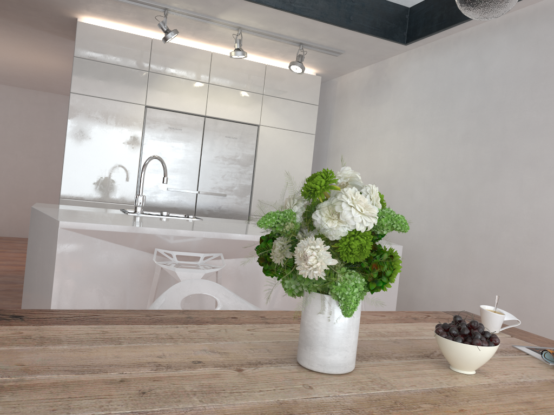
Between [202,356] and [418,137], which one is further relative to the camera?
[418,137]

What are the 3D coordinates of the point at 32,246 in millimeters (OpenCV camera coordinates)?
(-1379, 221, 2708)

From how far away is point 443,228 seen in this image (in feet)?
11.8

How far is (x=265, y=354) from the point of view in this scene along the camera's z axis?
3.63 ft

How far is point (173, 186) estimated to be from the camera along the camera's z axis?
4.54 m

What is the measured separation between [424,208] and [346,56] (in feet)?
5.50

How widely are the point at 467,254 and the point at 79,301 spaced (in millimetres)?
2521

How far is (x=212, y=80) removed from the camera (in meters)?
4.61

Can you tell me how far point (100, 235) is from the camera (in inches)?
98.2

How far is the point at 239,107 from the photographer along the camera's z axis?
474 centimetres

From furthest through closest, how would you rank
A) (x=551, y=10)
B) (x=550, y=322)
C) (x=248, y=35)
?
1. (x=248, y=35)
2. (x=551, y=10)
3. (x=550, y=322)

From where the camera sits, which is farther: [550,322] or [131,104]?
[131,104]

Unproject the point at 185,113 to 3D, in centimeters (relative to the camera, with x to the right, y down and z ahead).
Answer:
(-88, -90, 460)

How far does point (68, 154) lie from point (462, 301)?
11.1 ft

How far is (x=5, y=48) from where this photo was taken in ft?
18.2

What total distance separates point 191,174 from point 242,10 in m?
1.61

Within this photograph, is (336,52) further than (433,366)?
Yes

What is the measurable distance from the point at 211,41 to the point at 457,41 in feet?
7.18

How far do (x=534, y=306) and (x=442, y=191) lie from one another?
3.60 ft

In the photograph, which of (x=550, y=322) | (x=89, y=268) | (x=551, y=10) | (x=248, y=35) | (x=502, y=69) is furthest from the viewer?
(x=248, y=35)

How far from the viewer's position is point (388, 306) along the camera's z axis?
10.6 feet

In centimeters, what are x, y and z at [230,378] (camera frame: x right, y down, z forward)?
(-9, 33, 94)

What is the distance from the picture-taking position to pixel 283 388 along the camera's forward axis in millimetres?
913
